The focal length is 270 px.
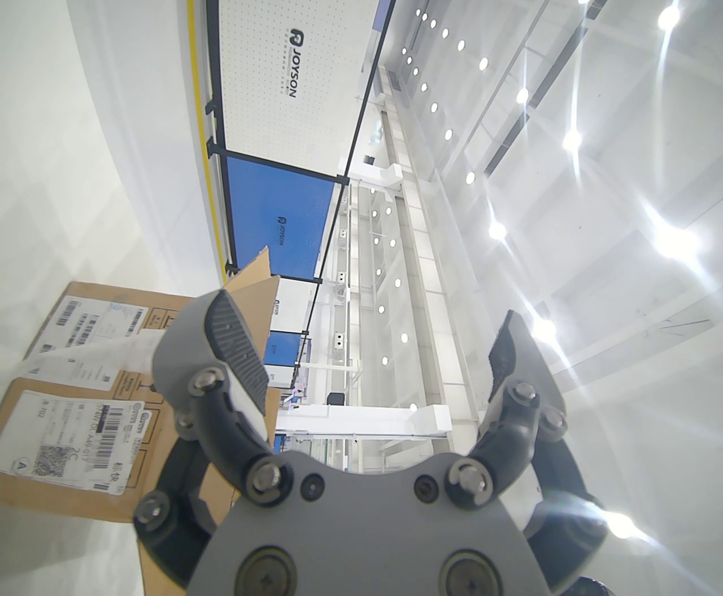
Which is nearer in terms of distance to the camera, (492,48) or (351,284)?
(492,48)

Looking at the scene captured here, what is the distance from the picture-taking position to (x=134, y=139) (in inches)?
49.11

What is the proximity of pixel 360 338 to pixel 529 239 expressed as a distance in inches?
186.47

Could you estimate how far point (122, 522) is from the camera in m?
0.205

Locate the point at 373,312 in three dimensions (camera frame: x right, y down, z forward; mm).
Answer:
(128, 461, 7943)

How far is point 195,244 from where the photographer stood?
2224 millimetres

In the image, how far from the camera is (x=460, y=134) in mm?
6085

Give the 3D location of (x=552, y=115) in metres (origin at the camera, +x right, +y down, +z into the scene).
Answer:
(2.980, -2.968, 4.197)

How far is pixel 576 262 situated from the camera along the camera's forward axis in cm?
395.5

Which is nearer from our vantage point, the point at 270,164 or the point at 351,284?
the point at 270,164

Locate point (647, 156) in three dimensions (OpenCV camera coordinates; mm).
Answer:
(3484, -1776, 3066)

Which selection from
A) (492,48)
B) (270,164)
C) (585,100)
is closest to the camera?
(270,164)

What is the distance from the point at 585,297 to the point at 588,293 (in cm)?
6.5

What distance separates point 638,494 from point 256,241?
5652 mm

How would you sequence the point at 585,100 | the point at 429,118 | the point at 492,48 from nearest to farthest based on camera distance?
1. the point at 585,100
2. the point at 492,48
3. the point at 429,118

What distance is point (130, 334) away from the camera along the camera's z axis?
0.933 ft

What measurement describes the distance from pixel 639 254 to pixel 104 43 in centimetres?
511.5

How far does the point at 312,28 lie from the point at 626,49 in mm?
4416

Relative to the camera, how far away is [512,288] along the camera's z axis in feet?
16.244

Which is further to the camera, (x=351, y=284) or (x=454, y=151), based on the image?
(x=351, y=284)

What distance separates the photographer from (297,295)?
142.46 inches

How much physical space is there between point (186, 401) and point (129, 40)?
178.2cm

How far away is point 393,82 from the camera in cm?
866.4
